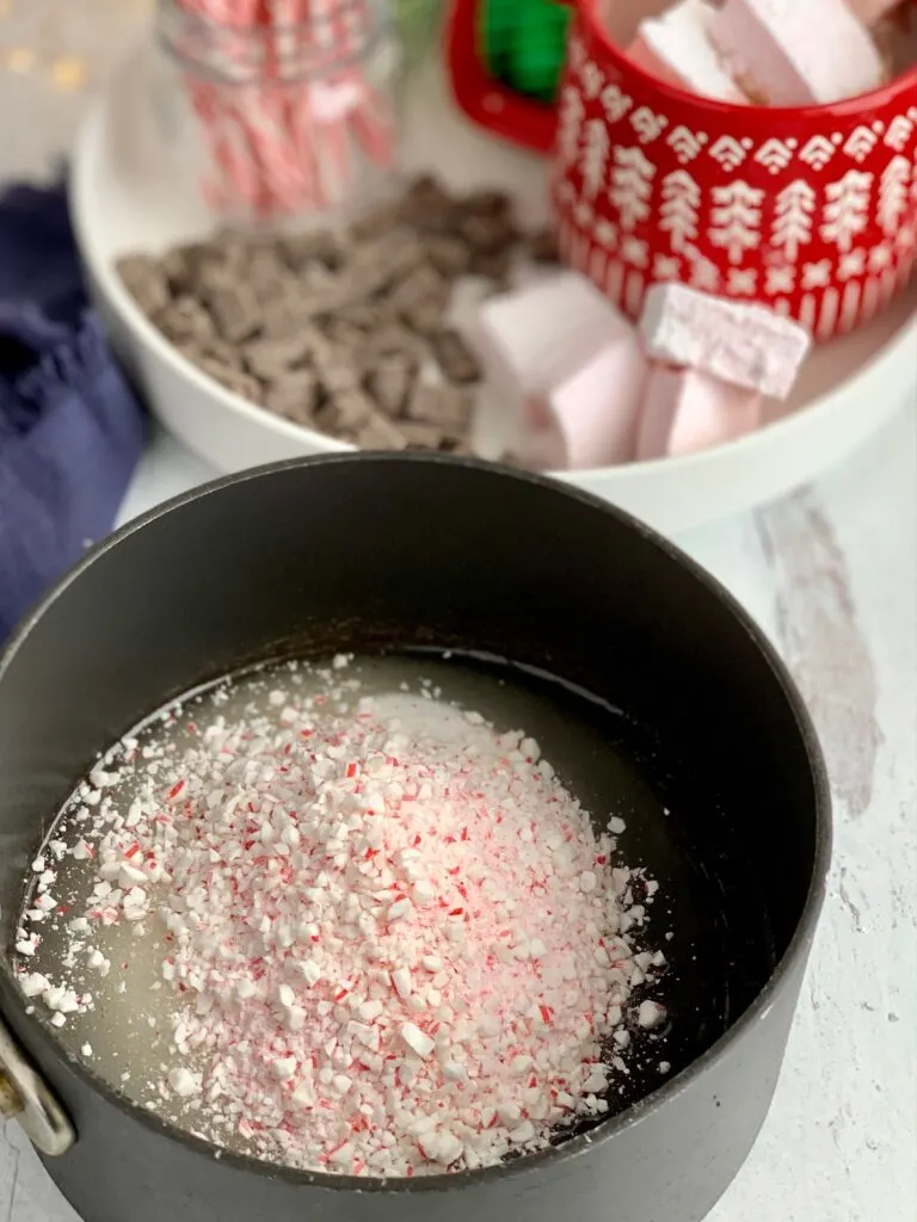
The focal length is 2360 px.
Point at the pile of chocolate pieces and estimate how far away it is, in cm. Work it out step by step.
Location: (345, 315)
Edge pixels: (154, 322), (554, 257)
Apparent size = √((554 - 154)² + (322 - 257)²) = 405 px
True size ≈ 11.7 cm
Depth = focal length · true size / apparent size = 2360 · 11.7 / 405 = 68.2 cm
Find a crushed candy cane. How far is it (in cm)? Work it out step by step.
Location: (358, 929)
Edge pixels: (55, 831), (662, 1022)
Apparent size = √((662 - 55)² + (1022 - 831)²) = 636 px
True size ≈ 14.6 cm
Depth = focal length · true size / apparent size = 2360 · 14.6 / 636 = 54.2 cm
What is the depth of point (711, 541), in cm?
65.7
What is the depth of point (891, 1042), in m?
0.57
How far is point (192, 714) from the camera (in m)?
0.61
